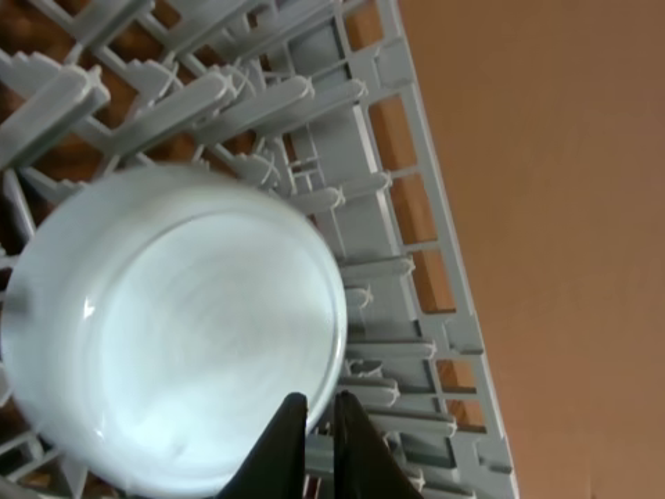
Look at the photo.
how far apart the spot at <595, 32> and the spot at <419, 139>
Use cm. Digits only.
18.7
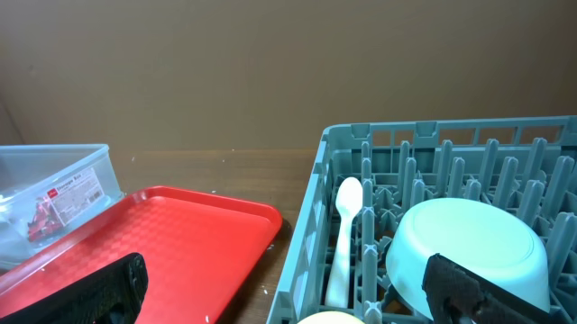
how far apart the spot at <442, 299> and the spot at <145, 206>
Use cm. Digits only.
50.5
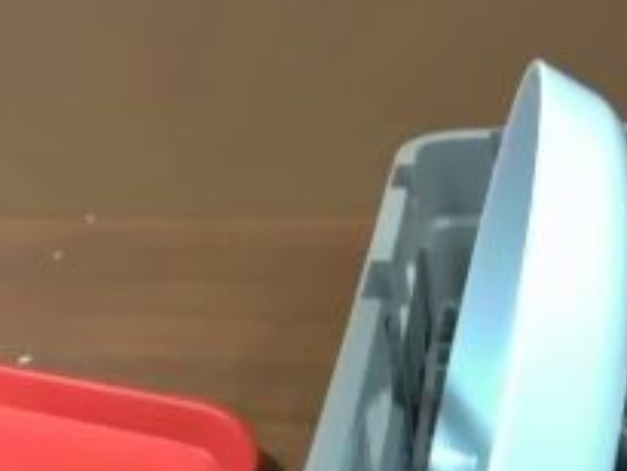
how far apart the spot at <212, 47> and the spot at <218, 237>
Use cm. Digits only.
11.9
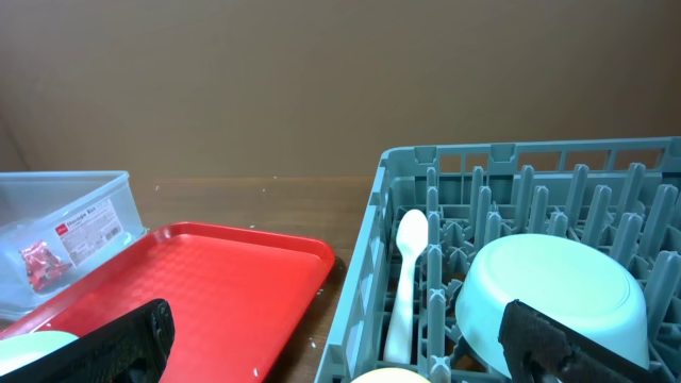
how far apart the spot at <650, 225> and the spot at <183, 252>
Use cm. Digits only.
53.2
